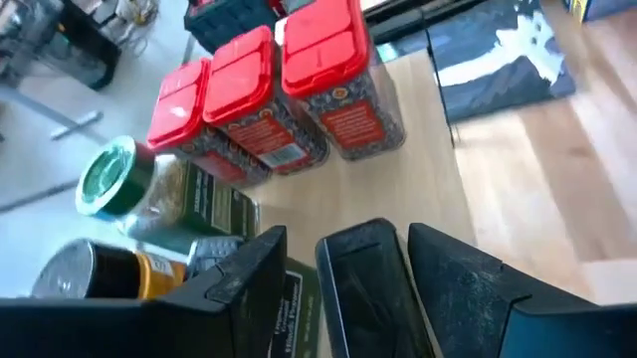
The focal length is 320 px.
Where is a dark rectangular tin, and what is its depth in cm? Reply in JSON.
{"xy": [368, 288], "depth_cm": 10.2}
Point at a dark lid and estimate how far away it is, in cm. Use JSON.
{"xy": [95, 270], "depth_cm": 13.2}
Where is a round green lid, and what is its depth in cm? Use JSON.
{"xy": [118, 184], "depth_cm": 15.4}
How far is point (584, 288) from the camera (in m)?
0.252
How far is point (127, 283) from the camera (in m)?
0.143
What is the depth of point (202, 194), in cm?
19.4
